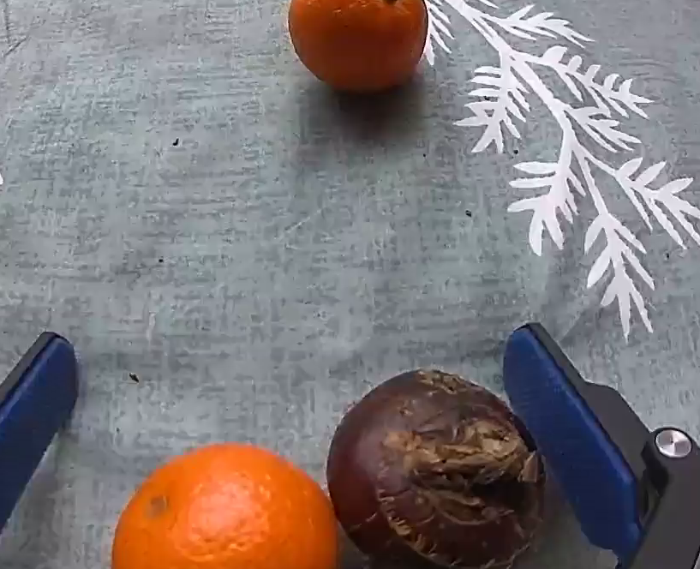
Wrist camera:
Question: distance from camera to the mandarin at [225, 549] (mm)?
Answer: Around 66 mm.

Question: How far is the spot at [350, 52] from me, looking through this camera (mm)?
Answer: The spot at [350, 52] sits about 129 mm away.

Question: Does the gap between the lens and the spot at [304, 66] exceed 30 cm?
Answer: No.

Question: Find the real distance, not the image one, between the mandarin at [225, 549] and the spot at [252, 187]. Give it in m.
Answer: About 0.090 m.

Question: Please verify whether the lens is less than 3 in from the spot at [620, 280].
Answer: No.

